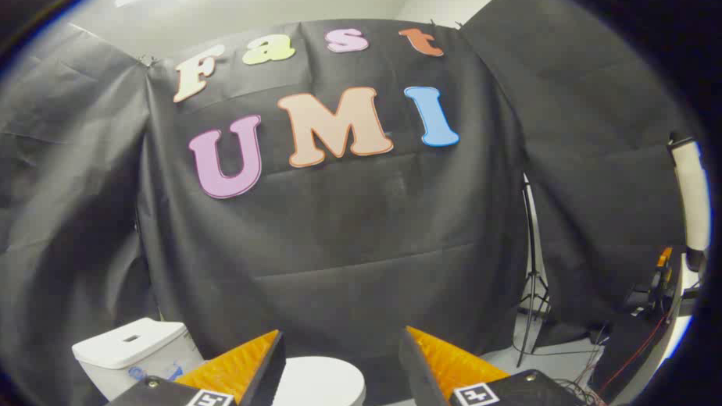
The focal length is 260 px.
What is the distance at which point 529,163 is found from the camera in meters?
0.906

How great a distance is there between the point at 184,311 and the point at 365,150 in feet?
3.004

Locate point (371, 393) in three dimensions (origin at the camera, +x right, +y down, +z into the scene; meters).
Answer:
(0.053, 0.739, 0.644)

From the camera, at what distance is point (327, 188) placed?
80.1 centimetres

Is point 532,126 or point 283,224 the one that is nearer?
point 283,224

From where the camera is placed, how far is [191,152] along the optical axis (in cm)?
80.8

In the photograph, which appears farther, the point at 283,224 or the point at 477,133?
the point at 477,133

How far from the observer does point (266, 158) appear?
0.807 m

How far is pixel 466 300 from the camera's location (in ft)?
2.467

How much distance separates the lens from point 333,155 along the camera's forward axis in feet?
2.705

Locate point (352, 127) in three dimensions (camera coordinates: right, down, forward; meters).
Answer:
(-0.027, -0.301, 0.852)

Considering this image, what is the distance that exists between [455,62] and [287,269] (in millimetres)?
1252

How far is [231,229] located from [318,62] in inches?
32.77

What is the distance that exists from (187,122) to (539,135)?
1435 millimetres

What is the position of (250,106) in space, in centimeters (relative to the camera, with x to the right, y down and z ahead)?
(-40.3, -43.5, 84.5)

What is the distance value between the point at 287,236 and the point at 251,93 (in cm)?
66.4

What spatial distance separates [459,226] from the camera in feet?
2.617

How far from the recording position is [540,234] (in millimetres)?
840

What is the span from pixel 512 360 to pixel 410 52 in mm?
1491

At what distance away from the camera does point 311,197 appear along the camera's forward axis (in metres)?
0.792
